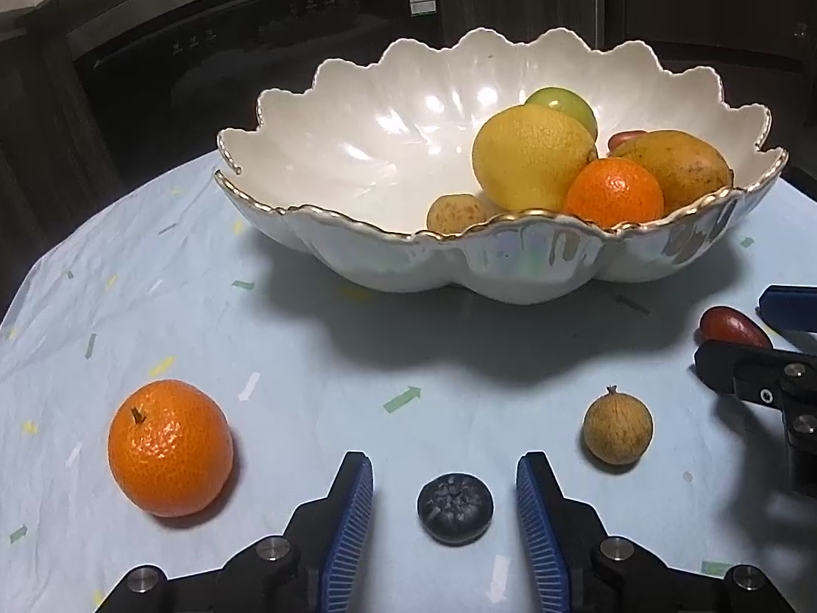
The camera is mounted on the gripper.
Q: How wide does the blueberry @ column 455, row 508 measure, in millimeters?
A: The blueberry @ column 455, row 508: about 22 millimeters.
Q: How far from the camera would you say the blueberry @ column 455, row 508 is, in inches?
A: Roughly 4.8 inches.
